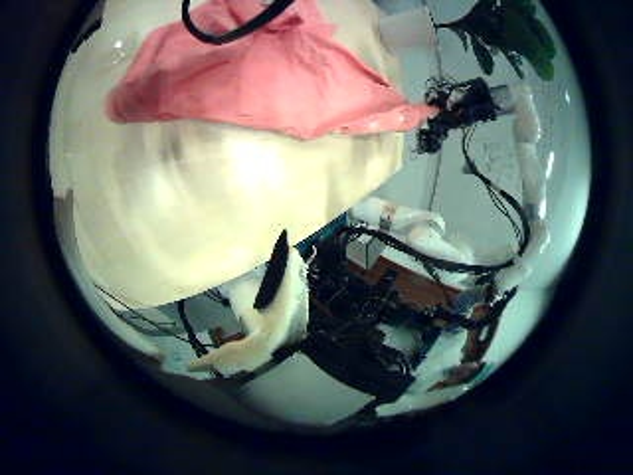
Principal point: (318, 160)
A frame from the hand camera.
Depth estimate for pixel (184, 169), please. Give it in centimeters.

16.6 cm

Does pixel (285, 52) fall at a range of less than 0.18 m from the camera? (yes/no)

No

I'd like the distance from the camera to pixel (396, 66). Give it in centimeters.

55.8 cm

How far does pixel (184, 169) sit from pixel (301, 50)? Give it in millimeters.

279 mm

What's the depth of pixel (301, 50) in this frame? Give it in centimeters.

24.0 cm

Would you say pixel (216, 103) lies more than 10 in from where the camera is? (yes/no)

No

